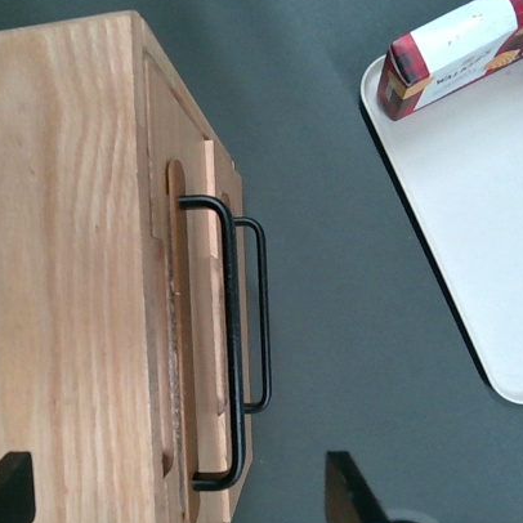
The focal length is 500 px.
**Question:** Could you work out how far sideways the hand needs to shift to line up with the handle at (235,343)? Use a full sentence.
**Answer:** The side-to-side move that centers the gripper on the handle at (235,343) is 2.5cm to the right.

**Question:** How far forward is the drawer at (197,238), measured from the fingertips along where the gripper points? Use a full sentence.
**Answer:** Counting only the direction the gripper points, the drawer at (197,238) is ahead of the jaw tips by 18.3cm.

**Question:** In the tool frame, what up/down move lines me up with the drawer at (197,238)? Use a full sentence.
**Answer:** The gripper's vertical error to the drawer at (197,238), expressed in its own frame, is 6.4cm up.

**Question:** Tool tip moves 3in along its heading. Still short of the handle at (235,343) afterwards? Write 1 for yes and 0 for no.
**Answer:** 1

